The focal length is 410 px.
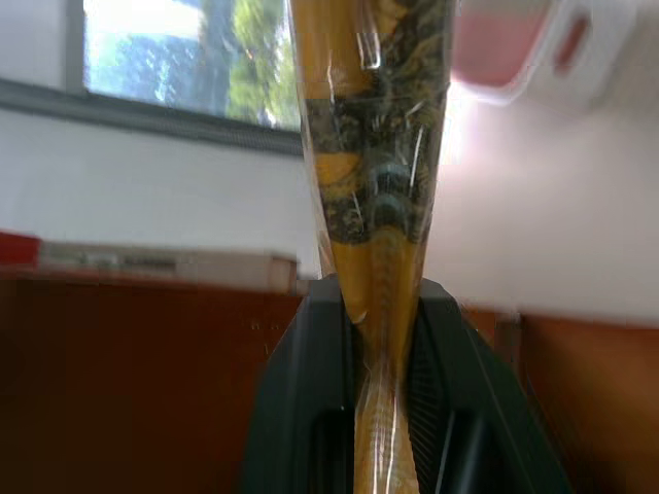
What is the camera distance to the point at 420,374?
0.231 feet

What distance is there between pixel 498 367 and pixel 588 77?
0.353 metres

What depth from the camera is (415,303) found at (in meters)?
0.073

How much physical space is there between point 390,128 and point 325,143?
0.034 ft

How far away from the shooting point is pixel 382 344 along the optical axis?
7.4 centimetres

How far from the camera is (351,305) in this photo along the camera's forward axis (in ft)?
0.236

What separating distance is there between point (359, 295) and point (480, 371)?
0.023 metres

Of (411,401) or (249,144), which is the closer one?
(411,401)

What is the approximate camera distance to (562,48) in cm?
30.5

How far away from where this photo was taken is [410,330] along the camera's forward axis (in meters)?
0.073

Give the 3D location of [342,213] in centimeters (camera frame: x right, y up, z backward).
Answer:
(0.2, 0.6, -6.7)

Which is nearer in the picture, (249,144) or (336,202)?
(336,202)

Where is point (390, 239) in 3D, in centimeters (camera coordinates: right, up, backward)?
(1.0, 0.2, -6.8)

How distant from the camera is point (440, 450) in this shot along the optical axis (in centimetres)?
6.3

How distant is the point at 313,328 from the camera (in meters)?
0.068

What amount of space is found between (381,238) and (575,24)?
31.5 cm

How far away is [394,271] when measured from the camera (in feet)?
0.227

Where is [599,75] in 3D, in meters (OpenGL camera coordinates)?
(0.214, 0.138, -0.315)

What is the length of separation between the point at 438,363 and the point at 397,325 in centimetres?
1.1

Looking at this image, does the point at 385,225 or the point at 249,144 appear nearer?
the point at 385,225

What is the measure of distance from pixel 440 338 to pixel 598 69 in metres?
0.354
